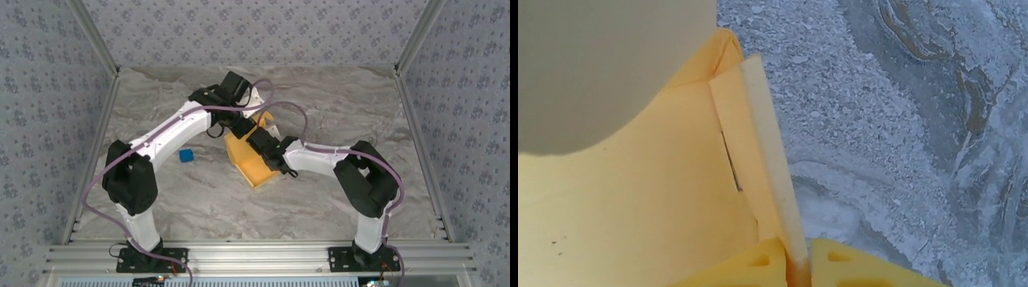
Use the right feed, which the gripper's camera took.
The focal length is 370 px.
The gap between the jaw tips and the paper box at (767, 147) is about 3.6 cm.
